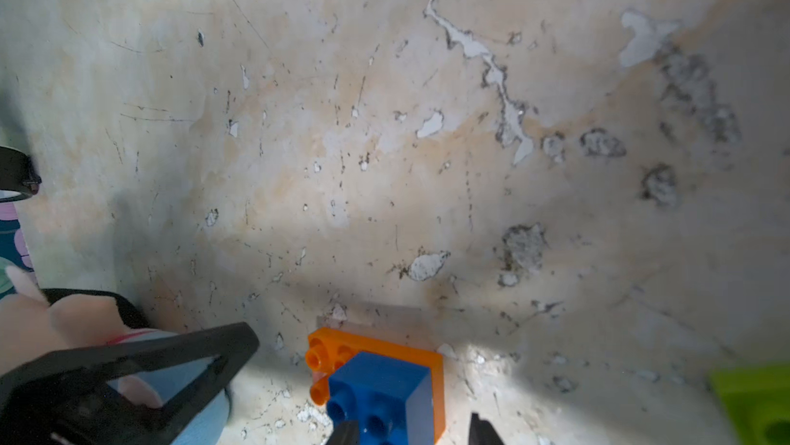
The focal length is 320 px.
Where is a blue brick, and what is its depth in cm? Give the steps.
Location: (381, 388)
Opposite edges: (332, 420), (433, 420)
Size in the image = 433 - 332 = 101 px
Actual size: about 3.5 cm
Distance from the camera = focal length * actual size / size in the image = 320 * 3.5 / 101 = 11.1 cm
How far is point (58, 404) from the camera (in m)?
0.124
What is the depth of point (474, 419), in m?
0.111
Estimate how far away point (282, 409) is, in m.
0.185
